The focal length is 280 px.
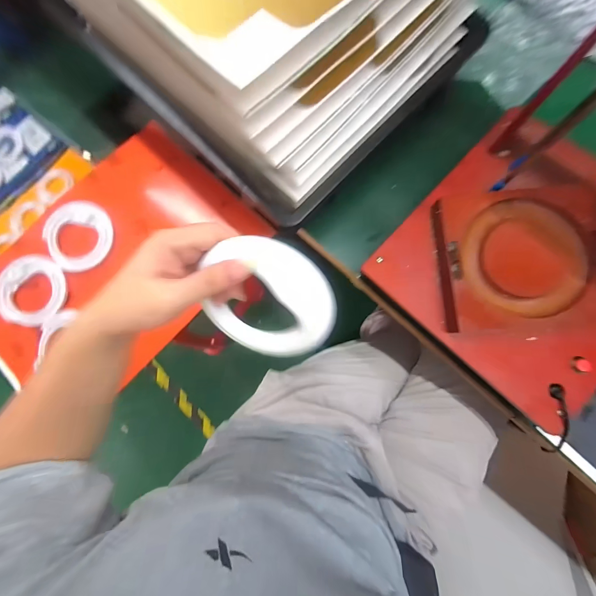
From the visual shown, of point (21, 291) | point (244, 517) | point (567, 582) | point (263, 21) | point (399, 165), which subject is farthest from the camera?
point (567, 582)

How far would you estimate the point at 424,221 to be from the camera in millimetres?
340

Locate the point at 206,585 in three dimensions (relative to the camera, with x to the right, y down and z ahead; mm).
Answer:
(-60, 189, 184)

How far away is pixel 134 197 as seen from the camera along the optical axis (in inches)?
22.41

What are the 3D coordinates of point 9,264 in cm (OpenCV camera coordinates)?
(-56.2, -6.4, 54.4)

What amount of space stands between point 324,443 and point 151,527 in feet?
0.962

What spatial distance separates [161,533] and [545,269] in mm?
431

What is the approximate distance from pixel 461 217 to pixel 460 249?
38mm

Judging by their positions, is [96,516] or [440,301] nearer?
[96,516]

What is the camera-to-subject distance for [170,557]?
18.8 cm

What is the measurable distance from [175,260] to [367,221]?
290mm

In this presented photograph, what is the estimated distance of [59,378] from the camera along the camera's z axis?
25.8 centimetres

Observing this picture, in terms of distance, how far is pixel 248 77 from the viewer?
0.194 m

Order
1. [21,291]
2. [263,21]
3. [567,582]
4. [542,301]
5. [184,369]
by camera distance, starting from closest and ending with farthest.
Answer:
1. [263,21]
2. [542,301]
3. [21,291]
4. [567,582]
5. [184,369]

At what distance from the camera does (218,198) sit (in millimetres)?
568

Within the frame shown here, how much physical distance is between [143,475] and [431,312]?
1.276m

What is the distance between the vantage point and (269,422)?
1.476 ft

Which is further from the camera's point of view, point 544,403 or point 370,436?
point 370,436

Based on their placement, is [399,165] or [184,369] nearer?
[399,165]

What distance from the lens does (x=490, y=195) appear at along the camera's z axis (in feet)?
1.069

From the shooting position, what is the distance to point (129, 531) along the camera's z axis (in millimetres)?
198

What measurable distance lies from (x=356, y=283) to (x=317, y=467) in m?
0.263

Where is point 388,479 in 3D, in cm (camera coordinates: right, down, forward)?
(13.8, 27.4, 42.3)
